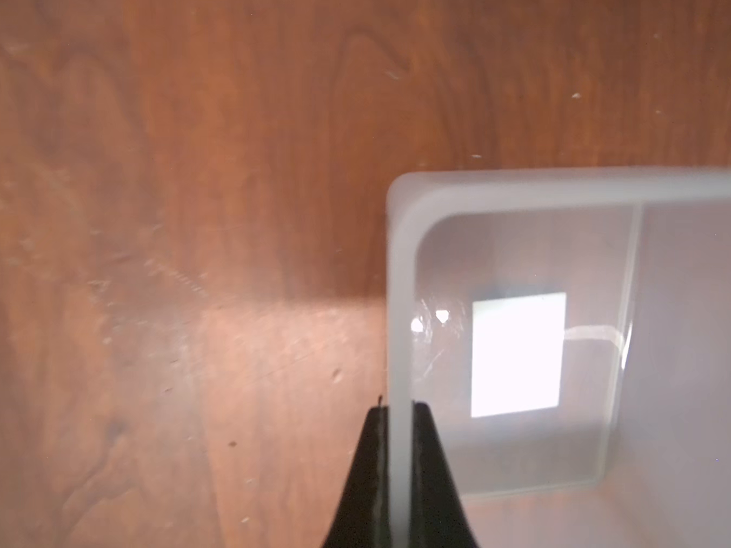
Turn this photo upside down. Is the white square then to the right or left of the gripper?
left

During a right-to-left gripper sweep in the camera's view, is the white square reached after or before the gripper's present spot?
before

